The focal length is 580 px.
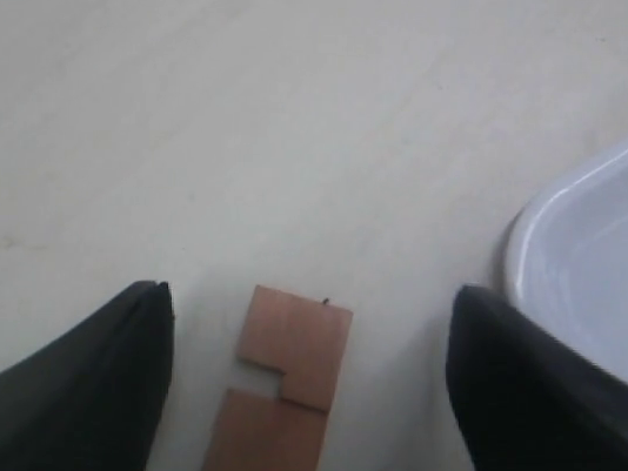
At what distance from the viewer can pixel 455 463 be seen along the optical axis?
0.139 meters

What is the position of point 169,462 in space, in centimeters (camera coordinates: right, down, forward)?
(-3.4, 5.4, 14.3)

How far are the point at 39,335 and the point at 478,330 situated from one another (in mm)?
112

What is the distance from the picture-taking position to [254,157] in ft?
0.538

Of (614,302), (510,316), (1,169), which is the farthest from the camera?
(1,169)

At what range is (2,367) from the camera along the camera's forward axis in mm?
151

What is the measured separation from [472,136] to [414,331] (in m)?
0.057

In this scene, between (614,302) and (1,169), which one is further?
(1,169)

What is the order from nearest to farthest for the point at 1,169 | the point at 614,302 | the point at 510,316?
the point at 510,316 → the point at 614,302 → the point at 1,169

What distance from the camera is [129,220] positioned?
0.161m

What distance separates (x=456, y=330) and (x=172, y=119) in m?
0.103

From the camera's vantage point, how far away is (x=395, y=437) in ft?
0.464

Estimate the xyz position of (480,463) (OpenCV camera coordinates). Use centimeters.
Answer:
(2.9, 4.0, 10.6)

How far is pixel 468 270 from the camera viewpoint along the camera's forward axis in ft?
0.497

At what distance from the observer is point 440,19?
0.569 feet

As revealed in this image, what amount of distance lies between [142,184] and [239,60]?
0.157 ft

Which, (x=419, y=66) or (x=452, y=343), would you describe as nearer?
(x=452, y=343)

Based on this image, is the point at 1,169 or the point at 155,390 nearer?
the point at 155,390

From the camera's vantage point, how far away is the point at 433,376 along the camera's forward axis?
5.70 inches

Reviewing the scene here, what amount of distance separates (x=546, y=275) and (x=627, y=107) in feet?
0.187

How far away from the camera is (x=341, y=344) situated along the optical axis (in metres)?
0.147

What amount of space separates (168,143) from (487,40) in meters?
0.099

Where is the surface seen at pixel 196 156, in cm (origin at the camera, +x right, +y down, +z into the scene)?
(-3.4, -2.3, 16.5)
